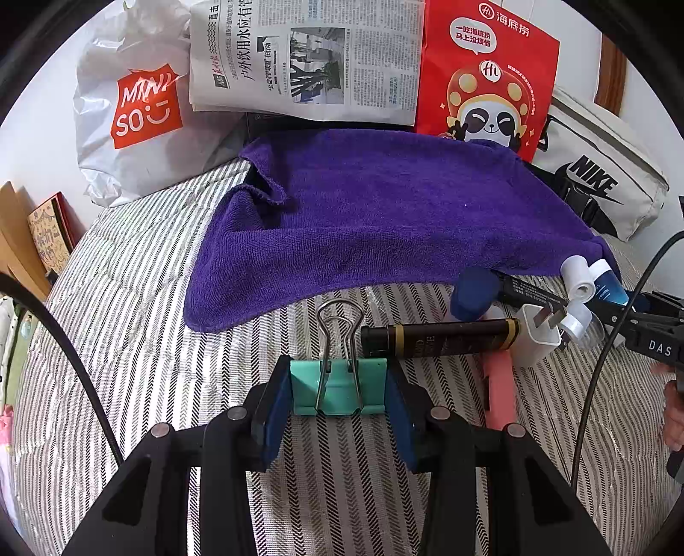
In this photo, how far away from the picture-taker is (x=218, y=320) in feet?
0.440

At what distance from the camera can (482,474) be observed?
0.089 meters

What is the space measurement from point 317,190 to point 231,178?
11.6cm

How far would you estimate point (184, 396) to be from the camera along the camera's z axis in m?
0.112

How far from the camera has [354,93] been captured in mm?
231

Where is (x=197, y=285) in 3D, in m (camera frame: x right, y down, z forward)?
(-0.079, -0.007, 0.134)

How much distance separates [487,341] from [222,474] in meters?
0.120

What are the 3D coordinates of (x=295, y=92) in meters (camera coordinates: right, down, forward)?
(-0.045, -0.218, 0.215)

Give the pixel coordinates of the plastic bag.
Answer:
(128,115)

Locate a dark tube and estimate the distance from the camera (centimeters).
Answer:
(440, 337), 11.0 centimeters

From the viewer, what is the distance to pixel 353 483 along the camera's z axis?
0.091 m

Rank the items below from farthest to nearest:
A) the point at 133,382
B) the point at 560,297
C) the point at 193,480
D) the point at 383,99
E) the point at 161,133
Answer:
the point at 383,99 → the point at 161,133 → the point at 560,297 → the point at 133,382 → the point at 193,480

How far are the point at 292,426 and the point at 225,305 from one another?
0.239 ft

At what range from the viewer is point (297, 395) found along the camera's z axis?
4.28 inches

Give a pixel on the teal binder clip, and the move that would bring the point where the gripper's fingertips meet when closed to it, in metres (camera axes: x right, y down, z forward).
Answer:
(338, 387), offset (0.001, 0.004, -0.023)

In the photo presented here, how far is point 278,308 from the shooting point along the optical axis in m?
0.147

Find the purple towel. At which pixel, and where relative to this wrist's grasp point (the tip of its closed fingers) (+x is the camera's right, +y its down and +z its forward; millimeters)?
(384, 213), offset (38, -101, 70)

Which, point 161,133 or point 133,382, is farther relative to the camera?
point 161,133

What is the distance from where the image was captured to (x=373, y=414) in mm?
111

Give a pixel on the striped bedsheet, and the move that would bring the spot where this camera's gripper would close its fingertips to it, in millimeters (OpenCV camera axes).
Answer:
(149, 342), offset (-115, -7, 0)

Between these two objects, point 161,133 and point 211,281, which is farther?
point 161,133

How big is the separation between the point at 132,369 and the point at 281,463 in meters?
0.104
